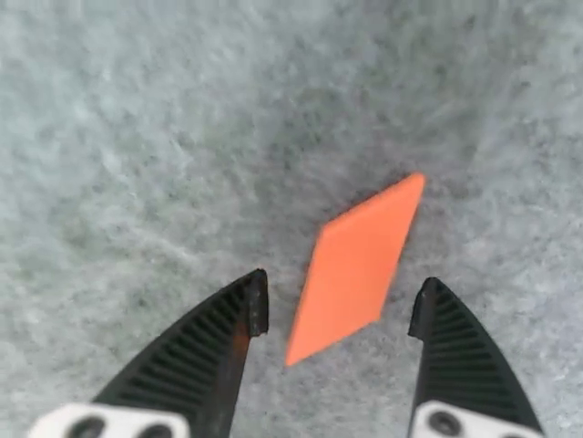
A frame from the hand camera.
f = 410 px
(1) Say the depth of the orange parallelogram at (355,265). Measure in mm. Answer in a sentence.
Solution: The range from the camera to the orange parallelogram at (355,265) is 130 mm.
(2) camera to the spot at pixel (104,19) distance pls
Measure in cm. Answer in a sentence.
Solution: In this image, the depth of the spot at pixel (104,19) is roughly 11.7 cm.
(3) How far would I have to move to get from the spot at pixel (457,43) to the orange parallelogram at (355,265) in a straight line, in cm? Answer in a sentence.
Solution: Taking depth into account, the spot at pixel (457,43) and the orange parallelogram at (355,265) are 7.2 cm apart.
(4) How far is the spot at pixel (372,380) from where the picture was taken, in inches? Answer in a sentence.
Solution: The z-distance from the camera to the spot at pixel (372,380) is 5.9 in.
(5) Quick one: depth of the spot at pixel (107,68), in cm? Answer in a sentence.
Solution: Relative to the camera, the spot at pixel (107,68) sits at a depth of 12.1 cm.
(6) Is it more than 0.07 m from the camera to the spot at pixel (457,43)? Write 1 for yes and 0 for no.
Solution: 1
